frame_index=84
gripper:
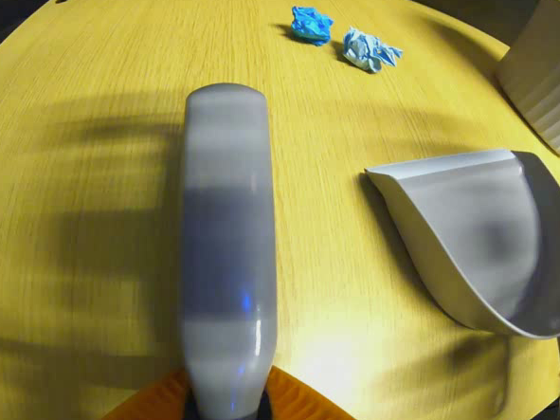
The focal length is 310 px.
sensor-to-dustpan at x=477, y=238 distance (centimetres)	19.5
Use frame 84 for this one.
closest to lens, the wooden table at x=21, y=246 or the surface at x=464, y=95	wooden table at x=21, y=246
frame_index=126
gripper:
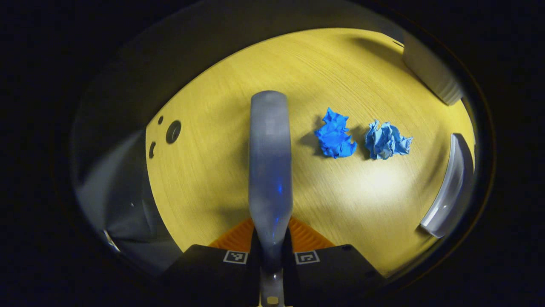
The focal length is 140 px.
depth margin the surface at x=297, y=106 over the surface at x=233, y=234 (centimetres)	6.2
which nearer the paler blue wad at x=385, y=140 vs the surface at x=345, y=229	paler blue wad at x=385, y=140
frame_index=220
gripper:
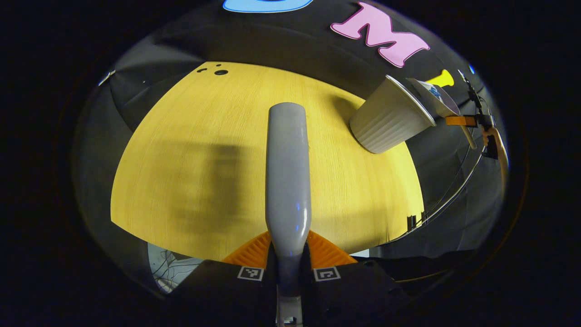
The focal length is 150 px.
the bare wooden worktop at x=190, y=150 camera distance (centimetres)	25.8
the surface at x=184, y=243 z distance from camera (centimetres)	17.6
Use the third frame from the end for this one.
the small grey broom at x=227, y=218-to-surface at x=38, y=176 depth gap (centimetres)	4.0
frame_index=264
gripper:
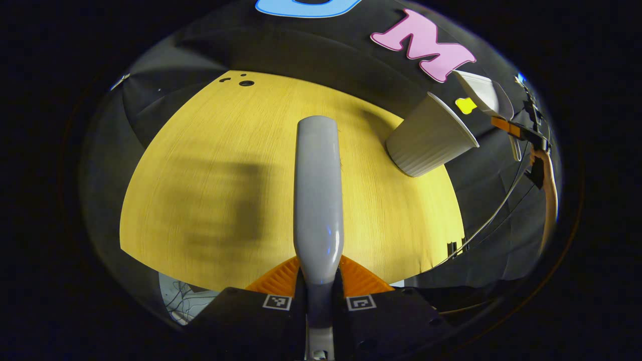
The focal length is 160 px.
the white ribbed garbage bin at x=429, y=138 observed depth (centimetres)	32.6
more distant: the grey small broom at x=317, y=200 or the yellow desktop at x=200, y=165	yellow desktop
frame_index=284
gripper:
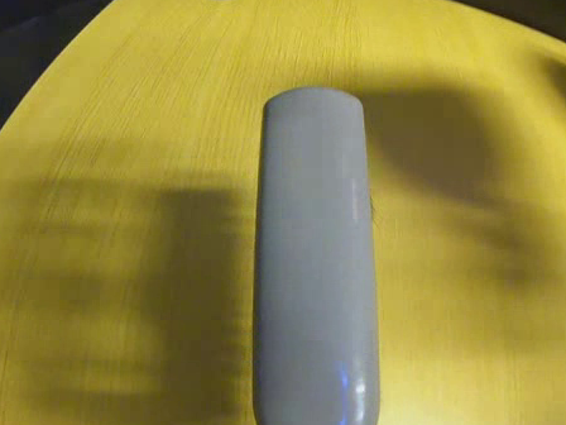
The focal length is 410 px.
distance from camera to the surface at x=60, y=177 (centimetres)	27.9
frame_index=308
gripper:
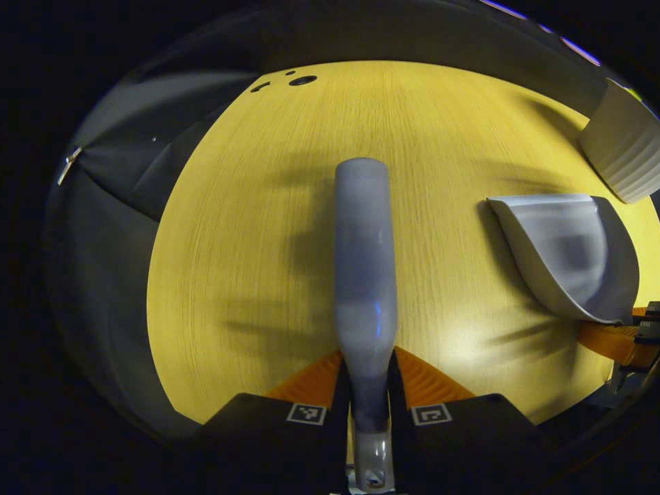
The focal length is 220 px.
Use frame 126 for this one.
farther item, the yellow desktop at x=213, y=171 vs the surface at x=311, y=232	yellow desktop at x=213, y=171
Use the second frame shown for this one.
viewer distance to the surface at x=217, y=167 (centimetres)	17.3
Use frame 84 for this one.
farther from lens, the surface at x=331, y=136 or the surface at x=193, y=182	surface at x=331, y=136
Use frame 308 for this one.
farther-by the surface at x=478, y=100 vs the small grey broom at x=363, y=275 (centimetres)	11.8
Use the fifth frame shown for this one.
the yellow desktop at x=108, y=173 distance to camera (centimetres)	28.5
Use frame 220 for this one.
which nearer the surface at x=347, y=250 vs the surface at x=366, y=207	surface at x=347, y=250
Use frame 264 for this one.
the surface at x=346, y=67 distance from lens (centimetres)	42.0
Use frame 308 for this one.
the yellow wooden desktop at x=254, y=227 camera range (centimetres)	20.3
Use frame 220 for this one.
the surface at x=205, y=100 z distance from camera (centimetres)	32.3
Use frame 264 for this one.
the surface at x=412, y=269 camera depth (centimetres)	29.9
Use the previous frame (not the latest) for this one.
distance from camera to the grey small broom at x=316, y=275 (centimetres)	10.7
